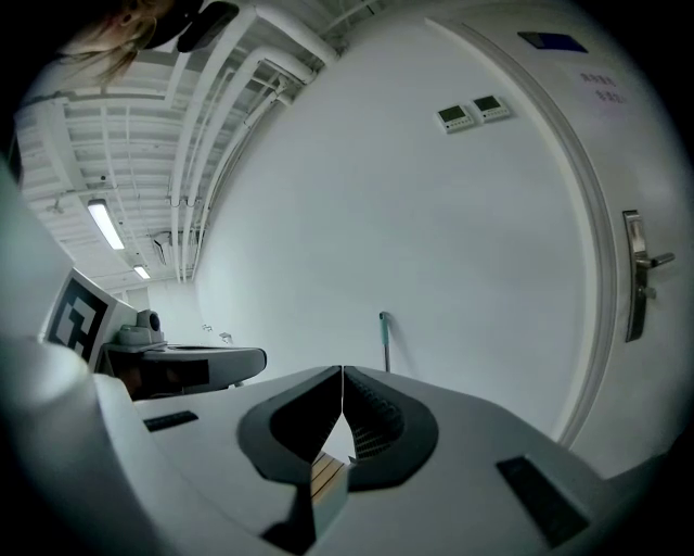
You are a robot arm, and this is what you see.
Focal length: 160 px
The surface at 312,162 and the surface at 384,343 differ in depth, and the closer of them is the surface at 384,343.
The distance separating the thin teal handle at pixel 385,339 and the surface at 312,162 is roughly 77.1 centimetres.
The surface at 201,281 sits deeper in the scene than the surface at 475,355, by 223.4 centimetres.
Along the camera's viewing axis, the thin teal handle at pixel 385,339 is 50.7 centimetres out.
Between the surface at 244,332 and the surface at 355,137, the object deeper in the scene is the surface at 244,332.
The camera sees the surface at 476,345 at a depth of 36.2 centimetres.
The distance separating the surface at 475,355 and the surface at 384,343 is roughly 27.7 centimetres.
